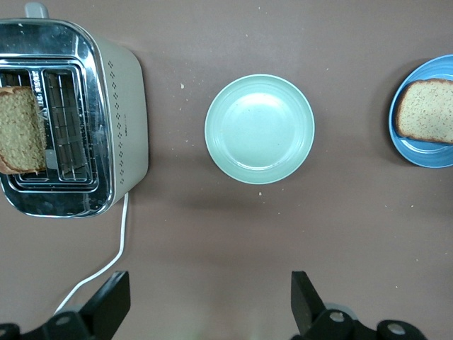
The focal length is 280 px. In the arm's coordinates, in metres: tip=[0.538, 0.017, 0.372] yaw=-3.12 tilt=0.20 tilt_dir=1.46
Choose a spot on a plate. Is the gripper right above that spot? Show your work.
Plate: pixel (260, 123)
Going straight down, the gripper lands at: (228, 150)
Error right in the picture: about 0.060 m
Error up in the picture: about 0.049 m
Picture right, in the arm's axes = (cos(yaw), sin(yaw)) = (cos(-3.12), sin(-3.12)) = (-1.000, -0.022)
Picture up, in the arm's axes = (-sin(yaw), cos(yaw)) = (0.022, -1.000)
Move = error right * picture right + error up * picture up = 0.060 * (-1.000, -0.022) + 0.049 * (0.022, -1.000) = (-0.059, -0.050) m
New position = tip + move = (0.538, 0.017) + (-0.059, -0.050) = (0.479, -0.033) m
Distance to move = sqrt((-0.059)^2 + (-0.050)^2) = 0.077 m
Lined up (within 0.02 m)? 0.077 >= 0.02, so no
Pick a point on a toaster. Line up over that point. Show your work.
Toaster: pixel (83, 78)
Going straight down, the gripper lands at: (228, 150)
Error right in the picture: about -0.165 m
Error up in the picture: about 0.127 m
Picture right, in the arm's axes = (cos(yaw), sin(yaw)) = (cos(-3.12), sin(-3.12)) = (-1.000, -0.022)
Picture up, in the arm's axes = (-sin(yaw), cos(yaw)) = (0.022, -1.000)
Move = error right * picture right + error up * picture up = -0.165 * (-1.000, -0.022) + 0.127 * (0.022, -1.000) = (0.168, -0.123) m
New position = tip + move = (0.538, 0.017) + (0.168, -0.123) = (0.706, -0.106) m
Distance to move = sqrt(0.168^2 + (-0.123)^2) = 0.208 m
Already lined up (within 0.02 m)? 0.208 >= 0.02, so no
